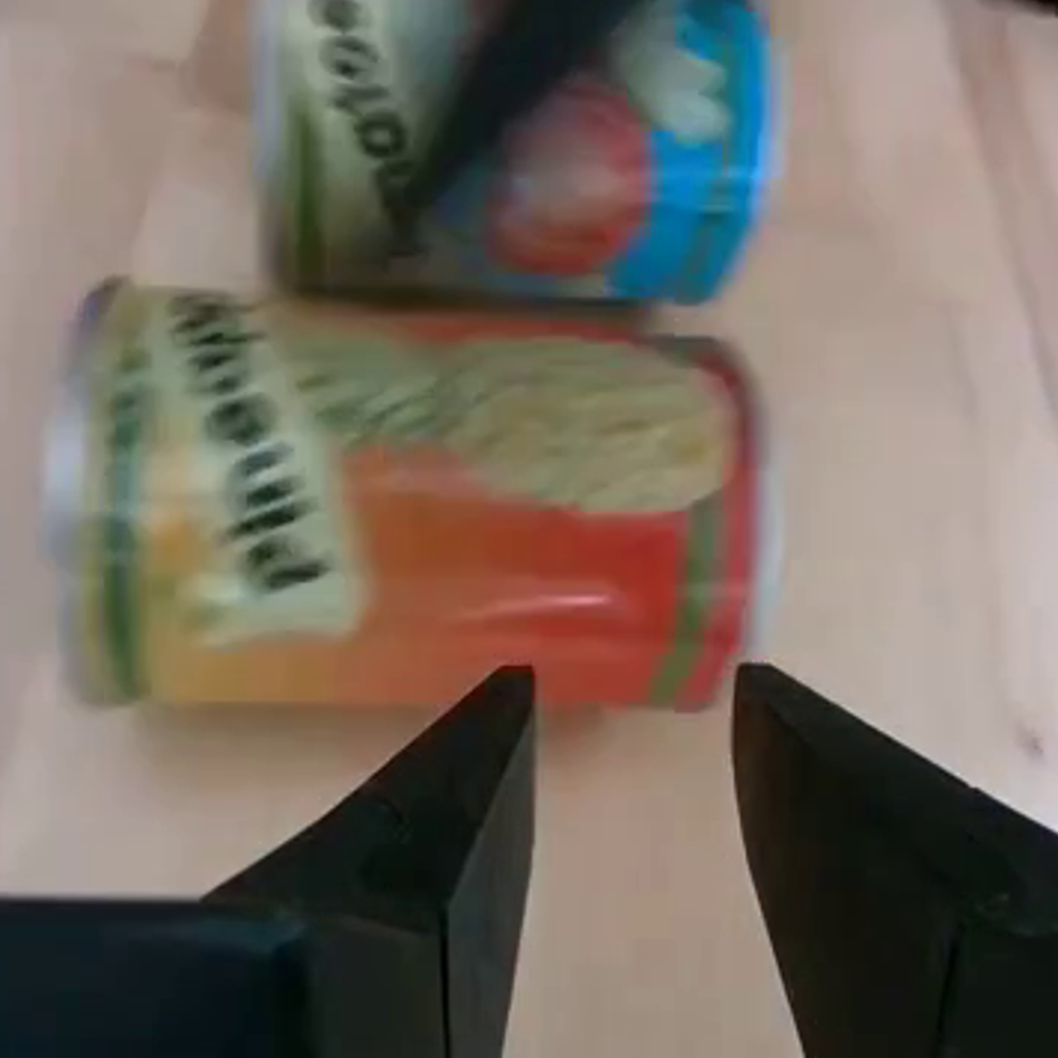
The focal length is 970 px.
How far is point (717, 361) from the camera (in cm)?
15.8
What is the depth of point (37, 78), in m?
0.228
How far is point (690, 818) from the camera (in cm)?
18.7
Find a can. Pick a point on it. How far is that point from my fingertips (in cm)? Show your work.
Where the fingertips would meet: at (629, 701), depth ≈ 11.0 cm
Can: at (384, 503), depth ≈ 13.7 cm
Forward = object depth - fingertip depth = 13.7 - 11.0 = 2.7 cm
Right of the fingertips ≈ -3.2 cm
Down from the fingertips ≈ -2.3 cm
Total distance = sqrt(forward^2 + right^2 + down^2) = sqrt(2.7^2 + (-3.2)^2 + (-2.3)^2) = 4.8 cm
